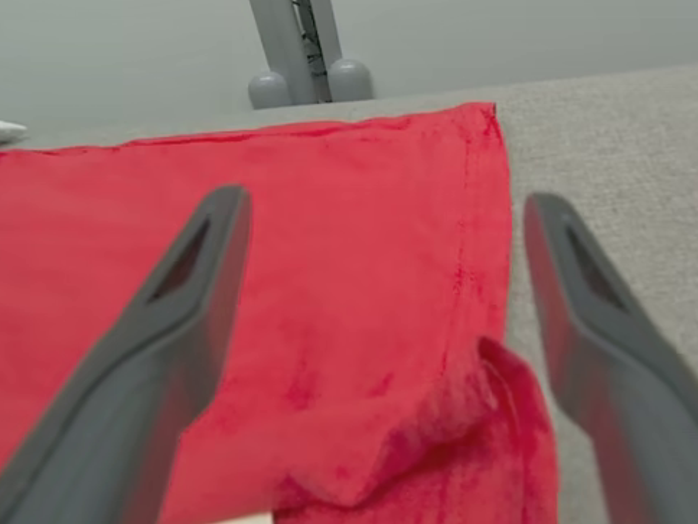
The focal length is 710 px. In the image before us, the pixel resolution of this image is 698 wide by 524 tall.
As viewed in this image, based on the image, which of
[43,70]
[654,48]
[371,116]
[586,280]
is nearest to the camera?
[586,280]

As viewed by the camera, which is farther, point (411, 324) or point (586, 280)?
point (411, 324)

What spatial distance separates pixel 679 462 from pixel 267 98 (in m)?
0.63

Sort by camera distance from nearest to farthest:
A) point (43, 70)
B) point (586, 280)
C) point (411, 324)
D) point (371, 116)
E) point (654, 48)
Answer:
point (586, 280)
point (411, 324)
point (371, 116)
point (654, 48)
point (43, 70)

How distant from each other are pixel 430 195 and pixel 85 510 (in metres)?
0.21

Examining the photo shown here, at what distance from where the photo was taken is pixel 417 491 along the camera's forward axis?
165 millimetres

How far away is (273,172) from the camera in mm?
299

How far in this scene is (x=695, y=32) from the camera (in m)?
0.58

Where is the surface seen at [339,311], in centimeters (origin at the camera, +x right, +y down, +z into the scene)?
(-0.2, 1.5, 22.5)

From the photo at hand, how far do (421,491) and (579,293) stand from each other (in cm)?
9.3

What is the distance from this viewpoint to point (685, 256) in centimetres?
21.9

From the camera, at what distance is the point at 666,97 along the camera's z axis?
0.987 feet

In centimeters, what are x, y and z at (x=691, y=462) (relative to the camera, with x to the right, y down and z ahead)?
(3.2, 1.9, 6.7)

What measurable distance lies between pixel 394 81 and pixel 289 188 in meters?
0.39

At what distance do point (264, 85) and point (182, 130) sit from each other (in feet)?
0.94

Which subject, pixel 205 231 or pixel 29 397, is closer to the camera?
pixel 205 231

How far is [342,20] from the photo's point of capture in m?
0.61

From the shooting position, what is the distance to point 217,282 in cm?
9.1

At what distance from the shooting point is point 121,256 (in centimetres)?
26.8

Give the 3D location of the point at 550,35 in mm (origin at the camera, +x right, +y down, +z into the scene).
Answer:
(180, -202, 599)

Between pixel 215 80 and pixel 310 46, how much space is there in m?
0.10

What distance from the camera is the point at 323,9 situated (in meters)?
0.61

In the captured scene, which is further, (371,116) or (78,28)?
(78,28)
